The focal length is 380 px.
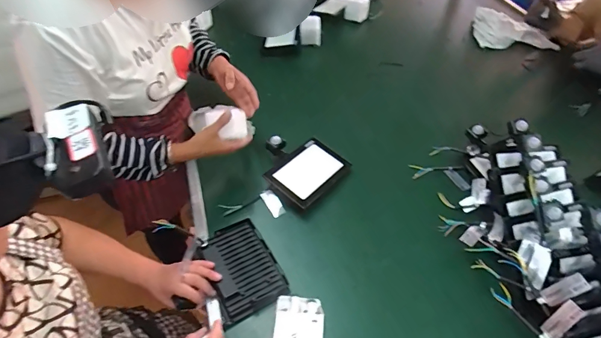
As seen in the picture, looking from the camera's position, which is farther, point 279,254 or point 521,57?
point 521,57

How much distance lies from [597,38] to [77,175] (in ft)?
5.26

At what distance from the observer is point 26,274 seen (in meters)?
0.53

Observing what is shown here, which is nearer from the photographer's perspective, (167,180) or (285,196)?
(285,196)

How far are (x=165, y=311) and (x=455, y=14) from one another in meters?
1.60

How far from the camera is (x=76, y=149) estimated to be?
359 millimetres

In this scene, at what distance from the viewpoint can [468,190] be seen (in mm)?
888

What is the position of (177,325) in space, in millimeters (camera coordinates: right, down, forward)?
(-279, 356, 856)

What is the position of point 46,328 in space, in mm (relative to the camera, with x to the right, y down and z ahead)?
(-335, 210, 494)

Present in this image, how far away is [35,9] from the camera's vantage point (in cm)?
70.3

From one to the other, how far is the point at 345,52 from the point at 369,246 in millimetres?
856

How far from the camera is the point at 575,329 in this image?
577 mm

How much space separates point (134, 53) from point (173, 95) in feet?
0.48

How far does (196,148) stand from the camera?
802 millimetres

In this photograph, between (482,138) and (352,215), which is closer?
(352,215)

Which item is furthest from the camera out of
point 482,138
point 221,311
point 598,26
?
point 598,26

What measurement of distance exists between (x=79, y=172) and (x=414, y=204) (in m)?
0.70

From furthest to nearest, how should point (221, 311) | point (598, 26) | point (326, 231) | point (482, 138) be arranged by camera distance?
1. point (598, 26)
2. point (482, 138)
3. point (326, 231)
4. point (221, 311)

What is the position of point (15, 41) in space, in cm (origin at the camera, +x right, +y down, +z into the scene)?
(-61.6, -27.7, 81.3)

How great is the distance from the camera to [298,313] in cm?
67.9

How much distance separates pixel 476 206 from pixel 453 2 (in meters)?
1.24

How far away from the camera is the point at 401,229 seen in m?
0.82

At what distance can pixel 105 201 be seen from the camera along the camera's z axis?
94.9cm
